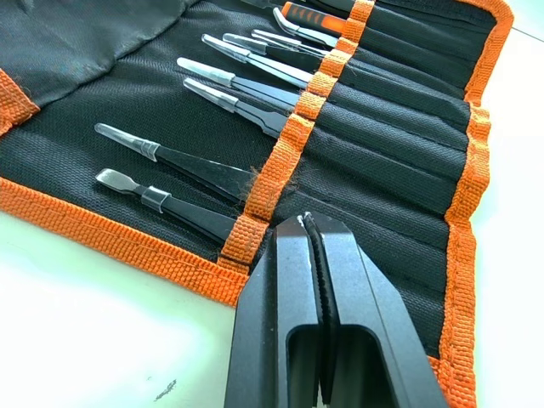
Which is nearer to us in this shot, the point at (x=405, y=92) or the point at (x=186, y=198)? point at (x=186, y=198)
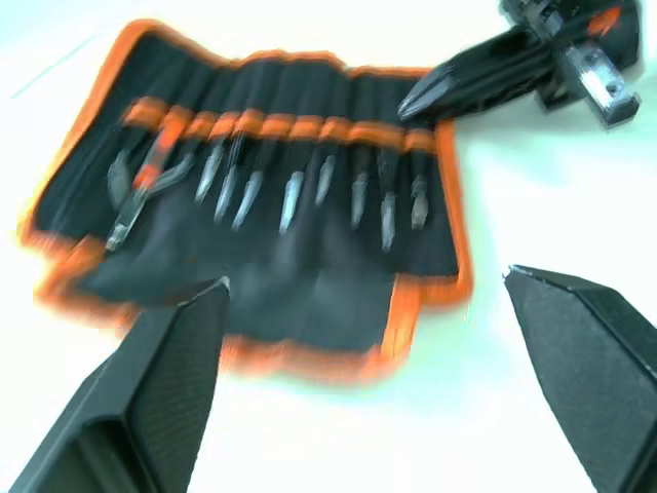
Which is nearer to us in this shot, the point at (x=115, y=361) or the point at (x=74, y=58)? point at (x=115, y=361)
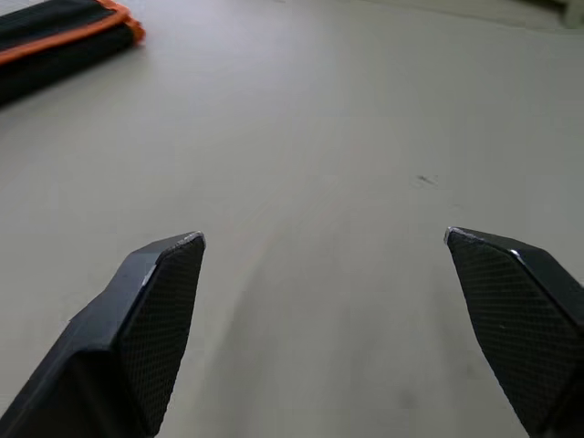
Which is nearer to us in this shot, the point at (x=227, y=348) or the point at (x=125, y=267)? point at (x=125, y=267)
